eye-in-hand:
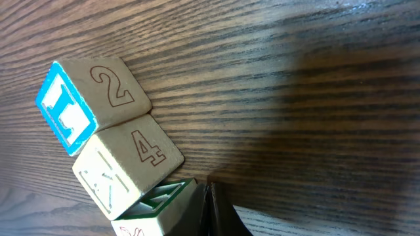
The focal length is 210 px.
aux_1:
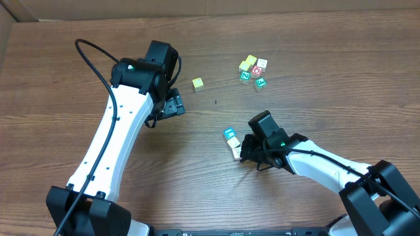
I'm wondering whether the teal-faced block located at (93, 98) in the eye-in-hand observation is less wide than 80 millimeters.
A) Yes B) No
A) Yes
